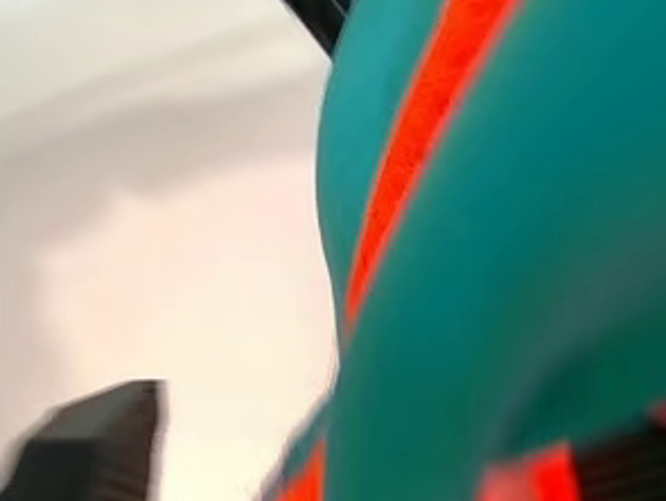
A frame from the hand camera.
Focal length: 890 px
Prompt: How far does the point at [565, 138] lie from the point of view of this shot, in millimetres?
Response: 71 millimetres

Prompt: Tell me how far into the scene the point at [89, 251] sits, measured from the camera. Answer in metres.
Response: 0.370 metres

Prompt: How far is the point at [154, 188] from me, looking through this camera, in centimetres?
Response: 39.7 centimetres

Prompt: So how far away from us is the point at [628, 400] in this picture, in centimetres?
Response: 7.5 centimetres

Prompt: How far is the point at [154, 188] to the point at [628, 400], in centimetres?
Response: 34.1 centimetres

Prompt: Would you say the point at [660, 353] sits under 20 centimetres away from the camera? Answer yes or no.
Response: yes

